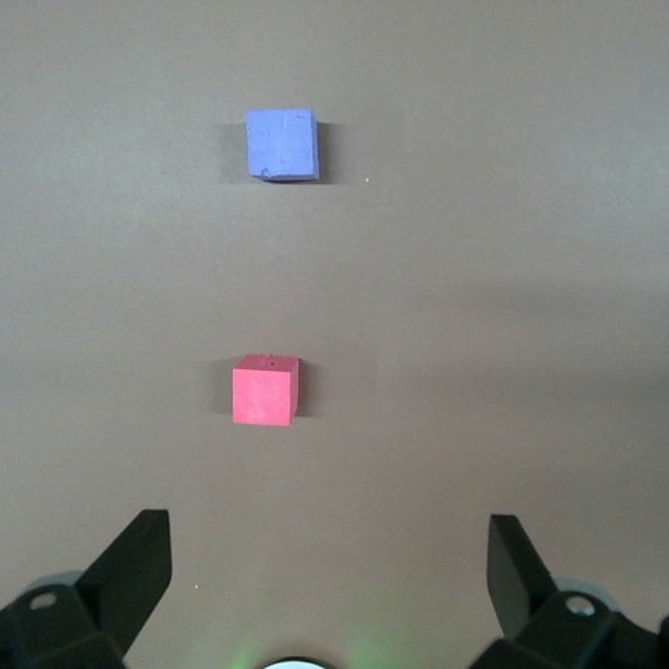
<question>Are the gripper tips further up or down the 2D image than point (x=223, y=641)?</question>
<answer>up</answer>
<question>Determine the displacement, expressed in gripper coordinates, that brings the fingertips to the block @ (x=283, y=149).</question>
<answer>2.6 inches to the left, 8.3 inches up and 14.3 inches forward</answer>
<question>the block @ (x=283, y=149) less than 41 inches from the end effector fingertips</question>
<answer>yes</answer>
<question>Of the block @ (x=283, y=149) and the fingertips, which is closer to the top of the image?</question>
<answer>the block @ (x=283, y=149)</answer>
